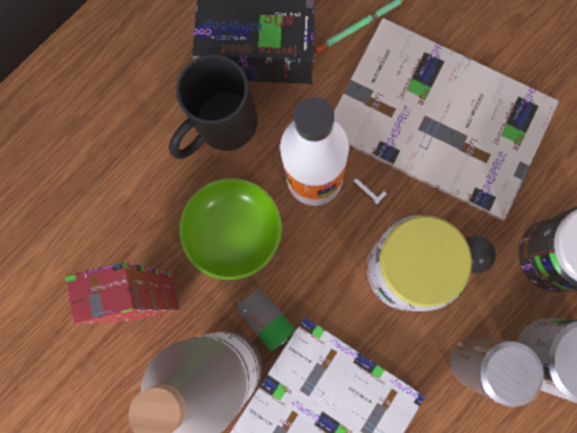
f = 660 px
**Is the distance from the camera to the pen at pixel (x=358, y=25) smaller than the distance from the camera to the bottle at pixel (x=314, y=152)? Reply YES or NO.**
NO

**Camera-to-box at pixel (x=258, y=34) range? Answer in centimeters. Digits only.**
66

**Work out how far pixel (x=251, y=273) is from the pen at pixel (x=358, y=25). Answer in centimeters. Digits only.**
30

